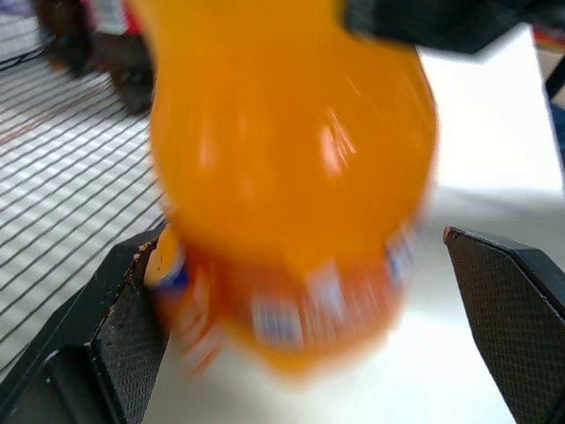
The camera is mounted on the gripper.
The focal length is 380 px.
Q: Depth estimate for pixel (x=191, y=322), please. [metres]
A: 0.083
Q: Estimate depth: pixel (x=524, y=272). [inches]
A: 2.7
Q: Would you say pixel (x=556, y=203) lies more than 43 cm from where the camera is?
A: No.
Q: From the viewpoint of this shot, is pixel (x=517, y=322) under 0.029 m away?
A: No.
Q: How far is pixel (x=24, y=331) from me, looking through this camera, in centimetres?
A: 16.8
